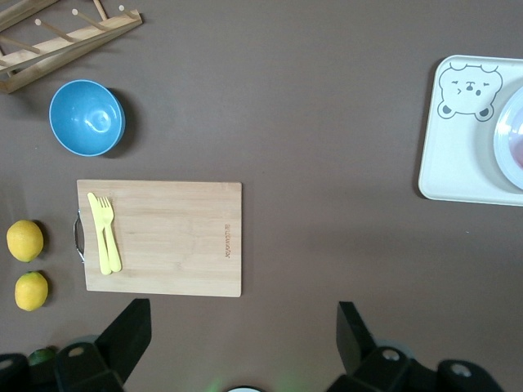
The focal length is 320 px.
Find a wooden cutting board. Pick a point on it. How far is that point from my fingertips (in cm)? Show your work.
Where the fingertips would meet: pixel (244, 319), depth ≈ 16.4 cm
Wooden cutting board: pixel (176, 230), depth ≈ 63.6 cm
Forward = object depth - fingertip depth = 63.6 - 16.4 = 47.2 cm
Right of the fingertips ≈ -16.5 cm
Down from the fingertips ≈ 0.1 cm
Total distance = √(forward² + right² + down²) = √(47.2² + (-16.5)² + 0.1²) = 50.0 cm
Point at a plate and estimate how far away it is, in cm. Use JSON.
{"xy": [509, 126], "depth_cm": 59.2}
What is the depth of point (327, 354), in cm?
68.7
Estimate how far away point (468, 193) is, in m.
0.614
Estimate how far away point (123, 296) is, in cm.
67.8
